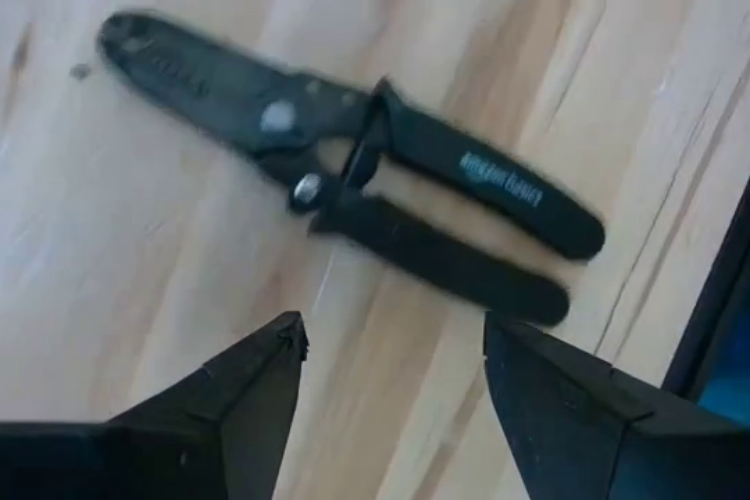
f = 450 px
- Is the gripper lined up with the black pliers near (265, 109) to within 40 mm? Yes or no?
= No
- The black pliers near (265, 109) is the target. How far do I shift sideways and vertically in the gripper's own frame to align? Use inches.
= 1.4 left / 2.0 up
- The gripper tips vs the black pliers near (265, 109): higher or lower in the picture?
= Lower
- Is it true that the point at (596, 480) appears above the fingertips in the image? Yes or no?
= No
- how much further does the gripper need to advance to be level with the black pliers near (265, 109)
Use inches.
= 1.4
